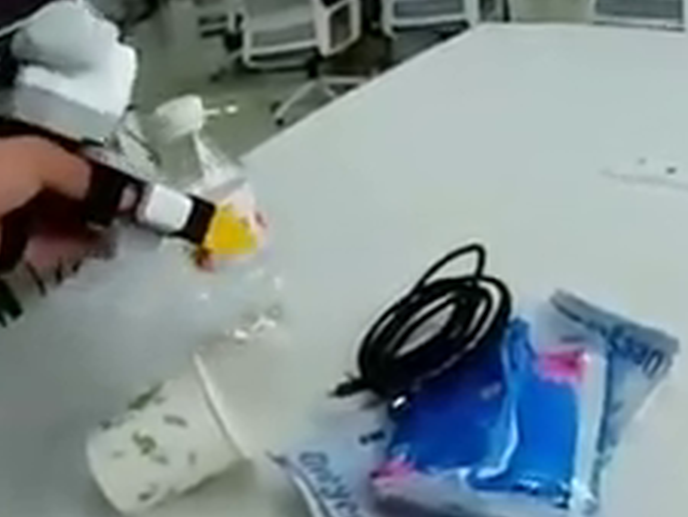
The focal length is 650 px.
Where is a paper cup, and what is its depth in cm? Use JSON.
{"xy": [169, 445], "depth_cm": 32.3}
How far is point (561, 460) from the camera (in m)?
0.290
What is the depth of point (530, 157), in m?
0.609
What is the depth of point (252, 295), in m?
0.451
